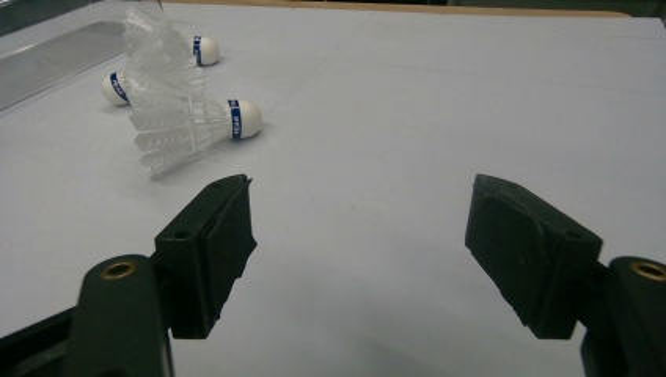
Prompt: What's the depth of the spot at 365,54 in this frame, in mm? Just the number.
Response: 333

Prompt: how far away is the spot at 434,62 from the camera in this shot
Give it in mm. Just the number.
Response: 309

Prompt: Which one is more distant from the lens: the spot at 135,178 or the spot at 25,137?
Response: spot at 25,137

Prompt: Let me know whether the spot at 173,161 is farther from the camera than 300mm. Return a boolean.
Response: False

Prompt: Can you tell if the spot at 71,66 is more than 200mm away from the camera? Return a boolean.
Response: True

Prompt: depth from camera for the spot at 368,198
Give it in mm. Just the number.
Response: 188

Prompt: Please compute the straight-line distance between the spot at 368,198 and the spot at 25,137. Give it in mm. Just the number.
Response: 278

